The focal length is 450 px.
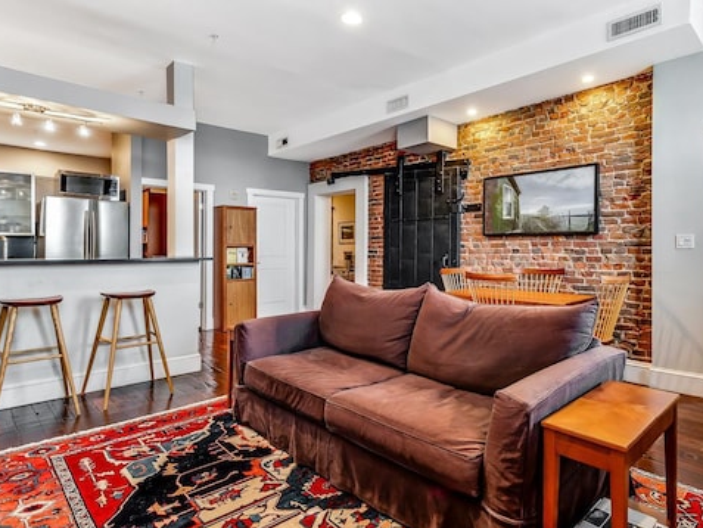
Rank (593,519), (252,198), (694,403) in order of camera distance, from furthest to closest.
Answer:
1. (252,198)
2. (694,403)
3. (593,519)

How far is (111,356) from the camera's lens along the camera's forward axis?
332 cm

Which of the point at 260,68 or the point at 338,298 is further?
the point at 260,68

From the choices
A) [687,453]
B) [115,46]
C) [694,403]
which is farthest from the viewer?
[115,46]

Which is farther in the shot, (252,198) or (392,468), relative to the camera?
(252,198)

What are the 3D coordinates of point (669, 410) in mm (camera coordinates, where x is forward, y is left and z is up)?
(1572, -1153, -529)

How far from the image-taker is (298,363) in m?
2.64

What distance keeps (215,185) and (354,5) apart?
12.3 ft

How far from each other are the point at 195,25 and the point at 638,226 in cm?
401

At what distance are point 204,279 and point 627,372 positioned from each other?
5138mm

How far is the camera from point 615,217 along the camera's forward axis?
387 cm

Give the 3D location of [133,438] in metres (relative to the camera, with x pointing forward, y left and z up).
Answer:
(2.72, 1.24, -1.00)

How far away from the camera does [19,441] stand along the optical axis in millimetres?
2753

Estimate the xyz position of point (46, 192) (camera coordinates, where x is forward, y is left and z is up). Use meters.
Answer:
(7.26, 4.70, 1.12)

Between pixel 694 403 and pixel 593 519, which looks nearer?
pixel 593 519

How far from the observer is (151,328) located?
4019mm

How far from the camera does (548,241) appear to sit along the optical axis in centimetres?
437

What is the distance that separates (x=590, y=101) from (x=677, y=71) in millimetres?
742

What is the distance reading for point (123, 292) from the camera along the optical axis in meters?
3.73

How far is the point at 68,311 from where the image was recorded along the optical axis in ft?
11.8

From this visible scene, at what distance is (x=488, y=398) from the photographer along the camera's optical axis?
77.9 inches

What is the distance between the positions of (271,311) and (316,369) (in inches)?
185

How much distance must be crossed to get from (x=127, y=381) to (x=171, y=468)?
5.78 ft
